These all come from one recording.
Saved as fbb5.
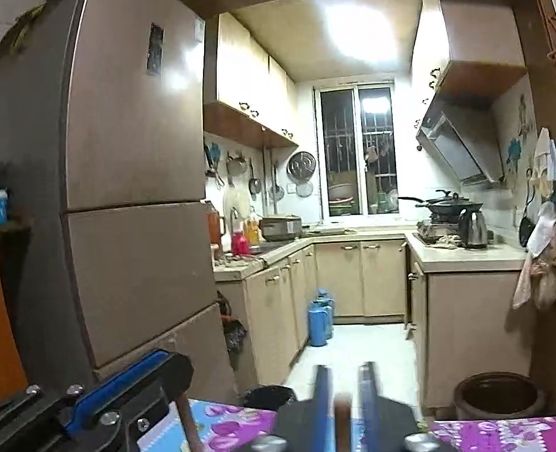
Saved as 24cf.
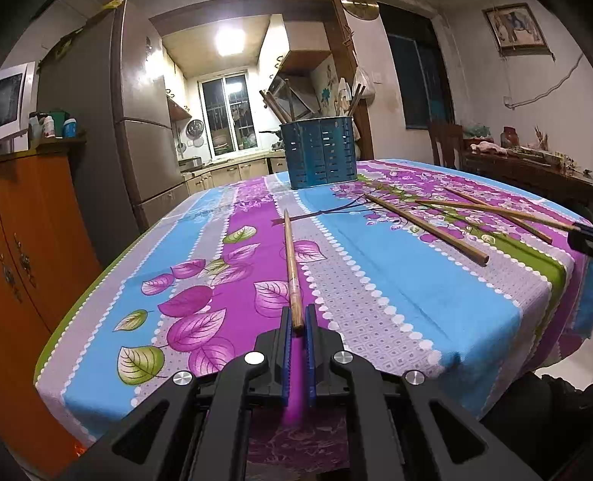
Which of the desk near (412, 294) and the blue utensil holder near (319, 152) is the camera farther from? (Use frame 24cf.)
The blue utensil holder
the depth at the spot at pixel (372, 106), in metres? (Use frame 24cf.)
1.46 meters
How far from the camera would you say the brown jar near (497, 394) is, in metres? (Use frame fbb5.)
1.17 meters
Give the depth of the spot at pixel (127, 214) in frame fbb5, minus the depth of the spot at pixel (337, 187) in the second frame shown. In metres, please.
0.42 meters
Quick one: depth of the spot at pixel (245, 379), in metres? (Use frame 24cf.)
0.06 meters
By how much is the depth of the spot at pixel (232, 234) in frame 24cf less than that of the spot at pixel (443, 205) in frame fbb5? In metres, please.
1.61 meters
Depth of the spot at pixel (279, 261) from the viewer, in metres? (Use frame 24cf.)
0.21 meters
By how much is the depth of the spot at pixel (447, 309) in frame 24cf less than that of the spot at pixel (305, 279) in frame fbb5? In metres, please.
2.53 meters
